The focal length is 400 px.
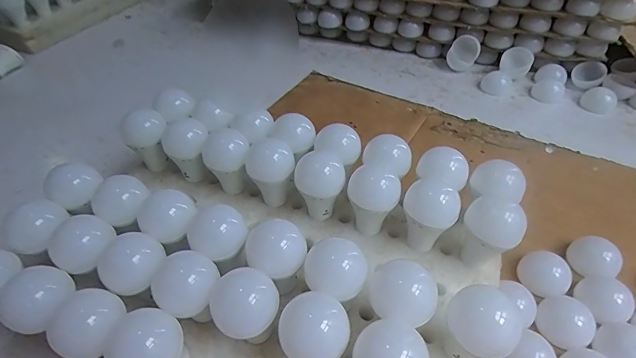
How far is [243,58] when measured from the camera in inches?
52.96

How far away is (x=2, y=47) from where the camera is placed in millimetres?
1059

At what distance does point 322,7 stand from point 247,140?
69.0 cm

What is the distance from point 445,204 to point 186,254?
0.298m

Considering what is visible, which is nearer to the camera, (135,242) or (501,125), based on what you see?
(135,242)

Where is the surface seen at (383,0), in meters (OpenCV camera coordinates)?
(0.171, -0.464, 1.028)

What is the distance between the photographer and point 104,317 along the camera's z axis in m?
0.382

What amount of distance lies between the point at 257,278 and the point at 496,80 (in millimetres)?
795

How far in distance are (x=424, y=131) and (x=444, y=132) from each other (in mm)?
40

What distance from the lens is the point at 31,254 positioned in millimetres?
457

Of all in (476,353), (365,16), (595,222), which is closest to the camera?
(476,353)

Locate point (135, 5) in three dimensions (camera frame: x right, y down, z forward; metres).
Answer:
(-0.671, -0.639, 1.466)

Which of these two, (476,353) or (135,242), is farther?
(135,242)

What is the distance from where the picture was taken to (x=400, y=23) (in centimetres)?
104.6

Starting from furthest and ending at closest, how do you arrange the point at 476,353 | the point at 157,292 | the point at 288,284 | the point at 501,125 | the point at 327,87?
the point at 327,87
the point at 501,125
the point at 288,284
the point at 157,292
the point at 476,353

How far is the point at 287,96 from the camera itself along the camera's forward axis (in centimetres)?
91.9

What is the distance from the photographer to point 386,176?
0.496 m

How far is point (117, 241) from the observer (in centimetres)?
41.8

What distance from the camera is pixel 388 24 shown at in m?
1.056

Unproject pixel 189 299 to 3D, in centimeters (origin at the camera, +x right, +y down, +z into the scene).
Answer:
(-12.8, 12.0, 39.5)

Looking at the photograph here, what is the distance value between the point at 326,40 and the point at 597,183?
0.767 m

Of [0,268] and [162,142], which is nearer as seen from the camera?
[0,268]

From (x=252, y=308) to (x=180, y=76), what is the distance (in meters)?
1.025
